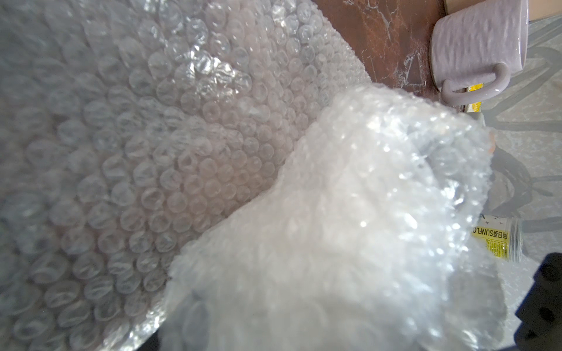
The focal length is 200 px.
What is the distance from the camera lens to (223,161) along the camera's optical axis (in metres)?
0.11

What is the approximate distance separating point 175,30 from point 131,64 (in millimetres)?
25

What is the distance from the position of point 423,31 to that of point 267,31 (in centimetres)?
28.4

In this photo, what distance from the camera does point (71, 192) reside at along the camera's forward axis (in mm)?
76

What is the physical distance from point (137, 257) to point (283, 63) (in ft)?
0.41

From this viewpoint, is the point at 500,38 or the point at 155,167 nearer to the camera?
the point at 155,167

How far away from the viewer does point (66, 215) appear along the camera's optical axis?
0.08 meters

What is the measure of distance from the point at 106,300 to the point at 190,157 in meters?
0.07

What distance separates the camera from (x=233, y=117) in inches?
4.22

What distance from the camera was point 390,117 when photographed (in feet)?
0.22

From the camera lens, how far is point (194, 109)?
0.322 feet

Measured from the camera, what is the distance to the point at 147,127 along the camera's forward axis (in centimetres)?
8.9

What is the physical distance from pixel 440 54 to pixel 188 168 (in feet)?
1.19

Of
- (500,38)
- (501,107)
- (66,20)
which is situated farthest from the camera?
(501,107)

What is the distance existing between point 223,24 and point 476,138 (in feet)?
0.39

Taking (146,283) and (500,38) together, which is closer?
(146,283)

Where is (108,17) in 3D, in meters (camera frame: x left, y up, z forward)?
(0.070, 0.060, 0.080)

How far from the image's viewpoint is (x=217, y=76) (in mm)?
101

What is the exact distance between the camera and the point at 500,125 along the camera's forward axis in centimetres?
50.6

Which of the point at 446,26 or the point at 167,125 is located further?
the point at 446,26

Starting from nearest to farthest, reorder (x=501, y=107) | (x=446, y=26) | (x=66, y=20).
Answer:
(x=66, y=20), (x=446, y=26), (x=501, y=107)

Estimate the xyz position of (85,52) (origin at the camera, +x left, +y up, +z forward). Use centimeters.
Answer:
(7.6, 4.4, 7.7)

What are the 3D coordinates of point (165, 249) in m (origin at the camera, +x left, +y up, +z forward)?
(0.055, -0.034, 0.095)
